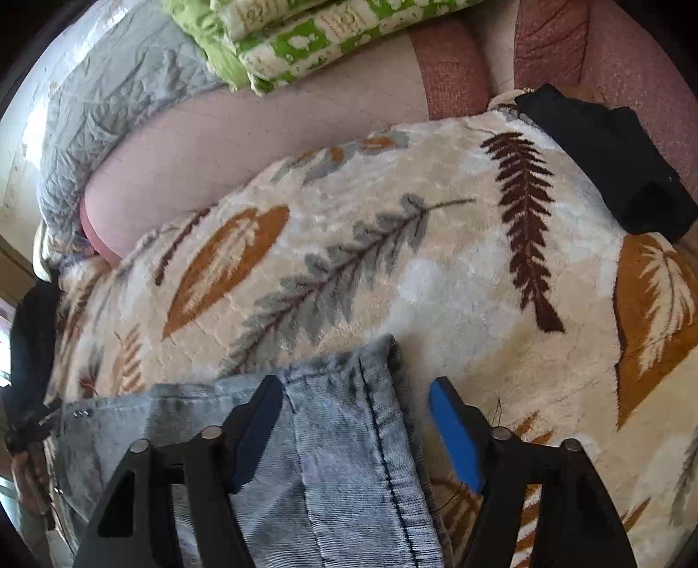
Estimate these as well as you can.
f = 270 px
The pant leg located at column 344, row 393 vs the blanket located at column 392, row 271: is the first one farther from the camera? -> no
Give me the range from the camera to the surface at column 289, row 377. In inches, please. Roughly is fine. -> 6 in
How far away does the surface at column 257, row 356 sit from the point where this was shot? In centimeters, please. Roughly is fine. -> 18 cm
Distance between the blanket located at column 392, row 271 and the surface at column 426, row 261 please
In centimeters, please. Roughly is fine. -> 2 cm
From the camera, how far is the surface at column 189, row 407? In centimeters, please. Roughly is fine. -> 17 cm
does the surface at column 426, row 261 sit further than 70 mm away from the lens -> yes
